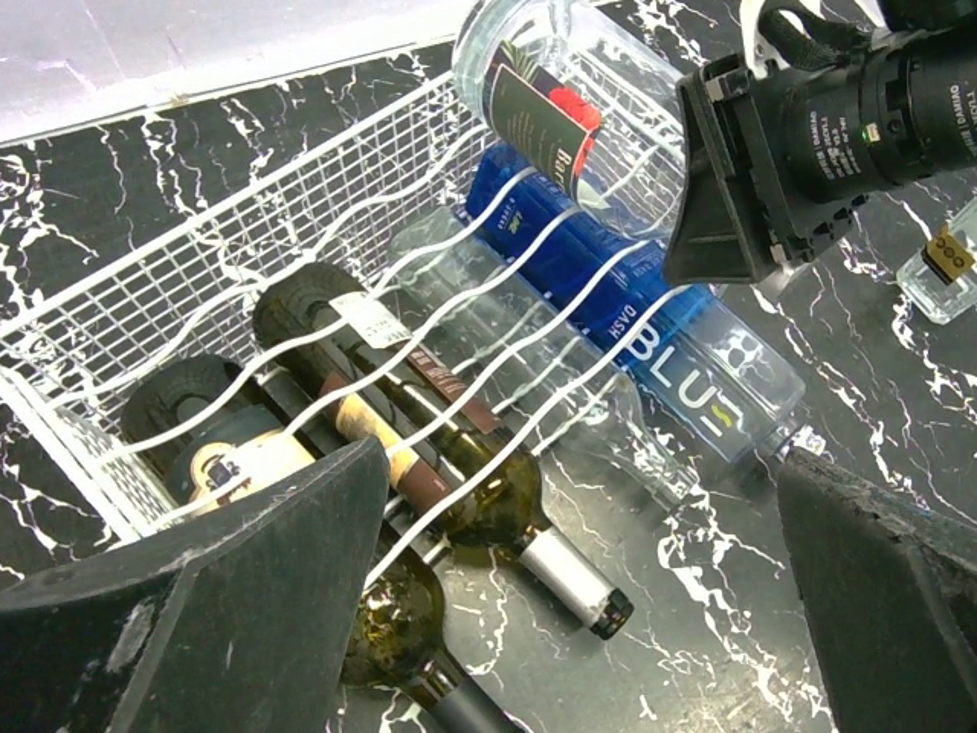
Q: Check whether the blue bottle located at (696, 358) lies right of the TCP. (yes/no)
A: yes
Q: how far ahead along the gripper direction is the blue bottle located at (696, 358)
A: about 0.207 meters
